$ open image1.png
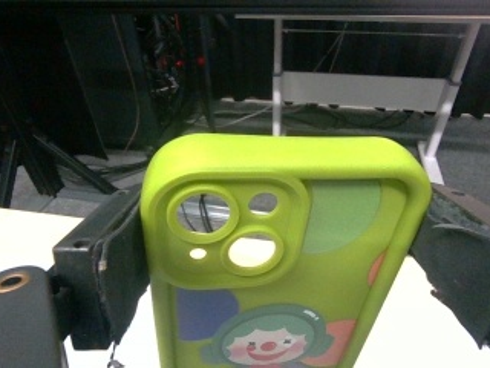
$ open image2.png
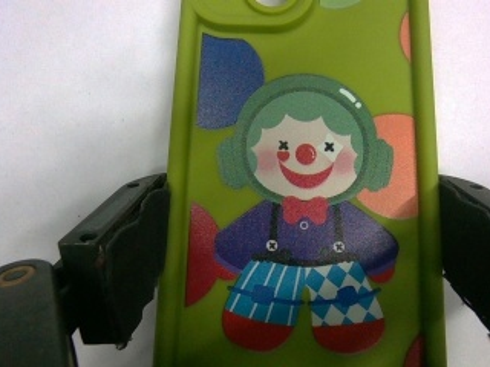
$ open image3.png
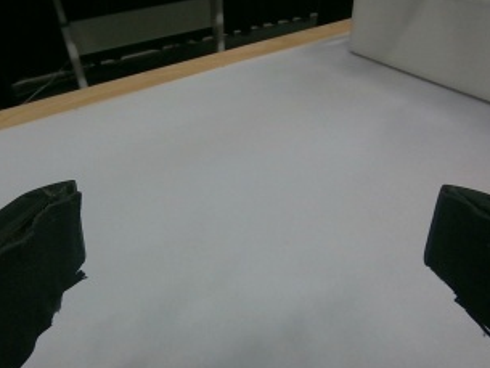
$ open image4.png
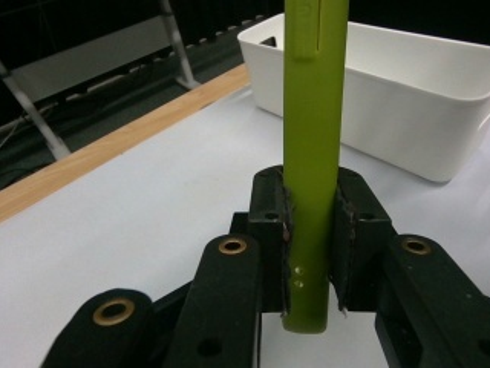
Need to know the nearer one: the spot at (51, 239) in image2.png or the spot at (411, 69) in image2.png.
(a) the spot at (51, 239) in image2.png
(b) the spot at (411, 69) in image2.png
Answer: (b) the spot at (411, 69) in image2.png
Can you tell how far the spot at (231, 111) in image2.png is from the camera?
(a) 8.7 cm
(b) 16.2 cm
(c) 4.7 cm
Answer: (a) 8.7 cm
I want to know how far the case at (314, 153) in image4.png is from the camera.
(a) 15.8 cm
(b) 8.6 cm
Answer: (b) 8.6 cm
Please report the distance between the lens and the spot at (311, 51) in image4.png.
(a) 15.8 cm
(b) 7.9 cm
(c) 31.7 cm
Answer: (b) 7.9 cm
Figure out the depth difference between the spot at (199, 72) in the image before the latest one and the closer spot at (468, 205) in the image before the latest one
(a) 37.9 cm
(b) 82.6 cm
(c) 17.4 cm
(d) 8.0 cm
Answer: (a) 37.9 cm
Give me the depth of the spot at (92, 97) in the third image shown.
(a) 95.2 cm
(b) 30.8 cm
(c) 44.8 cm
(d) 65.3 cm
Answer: (c) 44.8 cm
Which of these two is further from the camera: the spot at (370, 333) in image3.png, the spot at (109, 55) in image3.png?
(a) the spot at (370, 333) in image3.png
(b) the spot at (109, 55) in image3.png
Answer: (b) the spot at (109, 55) in image3.png
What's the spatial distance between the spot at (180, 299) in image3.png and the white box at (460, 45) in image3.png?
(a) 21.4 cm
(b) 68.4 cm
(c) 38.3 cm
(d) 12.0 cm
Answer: (c) 38.3 cm
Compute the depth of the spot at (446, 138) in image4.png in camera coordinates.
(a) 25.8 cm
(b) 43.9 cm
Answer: (a) 25.8 cm
